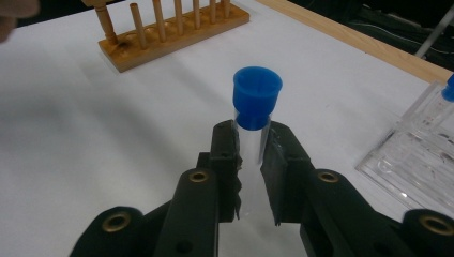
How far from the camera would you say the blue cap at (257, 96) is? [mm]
That's 62 mm.
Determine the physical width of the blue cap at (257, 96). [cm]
Roughly 1.2 cm.
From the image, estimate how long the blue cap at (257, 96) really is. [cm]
Around 2.0 cm long.
